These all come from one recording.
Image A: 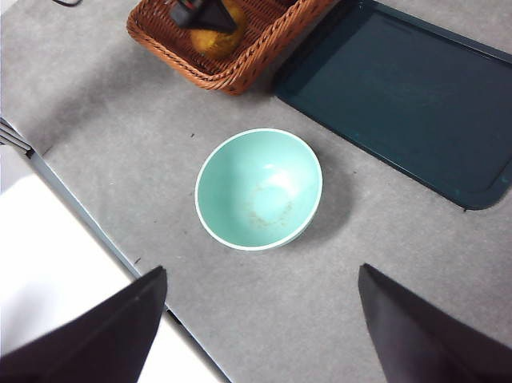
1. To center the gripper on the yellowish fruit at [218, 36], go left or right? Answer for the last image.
Left
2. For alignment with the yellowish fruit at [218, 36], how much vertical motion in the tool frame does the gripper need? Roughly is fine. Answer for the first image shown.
9 centimetres up
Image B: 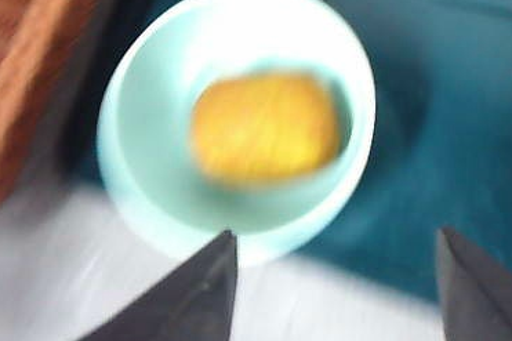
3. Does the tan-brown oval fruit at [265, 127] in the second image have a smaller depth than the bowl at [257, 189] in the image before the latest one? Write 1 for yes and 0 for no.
1
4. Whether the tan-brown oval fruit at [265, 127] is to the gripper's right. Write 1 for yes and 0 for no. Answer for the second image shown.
0
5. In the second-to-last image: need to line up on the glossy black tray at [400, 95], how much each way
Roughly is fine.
14 centimetres right / 3 centimetres up
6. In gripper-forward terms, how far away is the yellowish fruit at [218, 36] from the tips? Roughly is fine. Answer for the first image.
Roughly 35 centimetres
